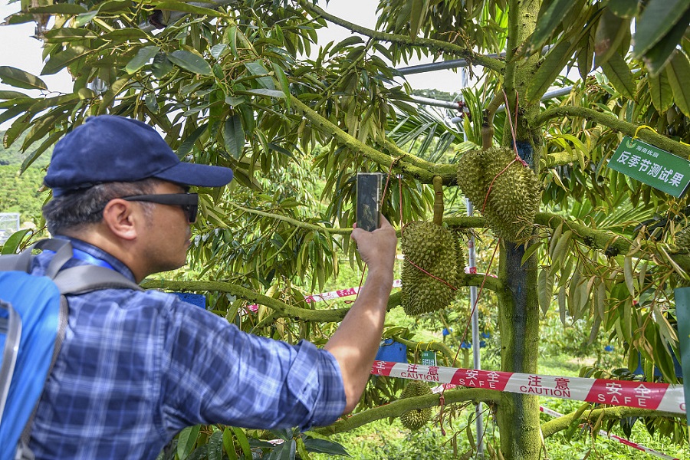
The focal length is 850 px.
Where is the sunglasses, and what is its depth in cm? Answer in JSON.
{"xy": [172, 201], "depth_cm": 132.7}
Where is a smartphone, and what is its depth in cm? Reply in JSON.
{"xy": [369, 200], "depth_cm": 161.3}
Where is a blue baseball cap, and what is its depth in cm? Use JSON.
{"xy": [122, 158], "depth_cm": 130.0}
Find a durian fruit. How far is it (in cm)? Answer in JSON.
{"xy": [430, 262], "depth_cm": 177.4}
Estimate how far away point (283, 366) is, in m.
1.233
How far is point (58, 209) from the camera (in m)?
1.302
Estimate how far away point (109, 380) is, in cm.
116.8
